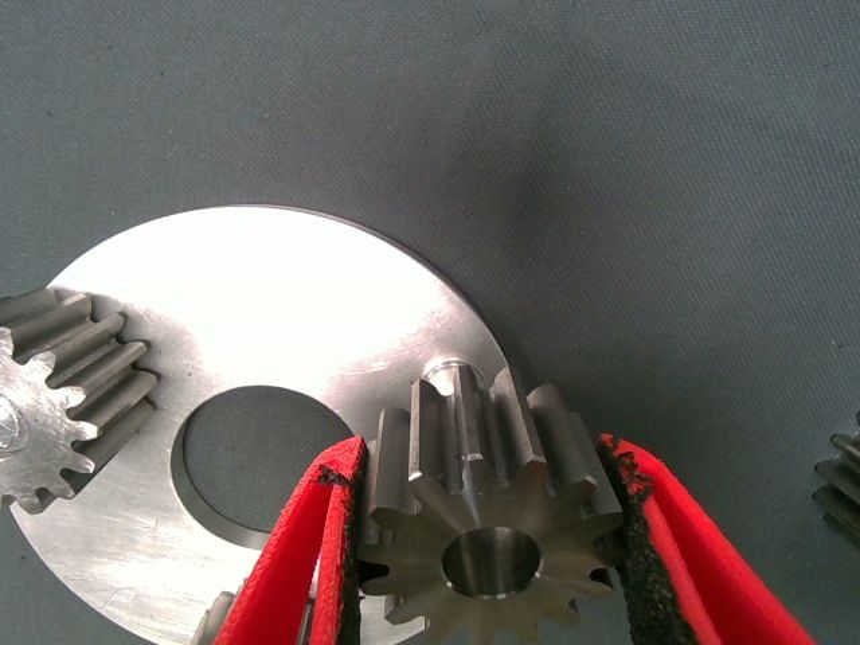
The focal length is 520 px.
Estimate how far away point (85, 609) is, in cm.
15.8
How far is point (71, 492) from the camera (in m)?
0.105
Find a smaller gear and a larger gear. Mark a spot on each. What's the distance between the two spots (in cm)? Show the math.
Smaller gear: at (73, 389), depth ≈ 9.9 cm
Larger gear: at (493, 507), depth ≈ 7.4 cm
Difference across the image ≈ 8.0 cm
Depth difference = 9.9 - 7.4 = 2.5 cm
Straight-line distance = √(difference across the image² + depth difference²) = √(8.0² + 2.5²) = 8.4 cm
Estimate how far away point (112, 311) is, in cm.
12.2
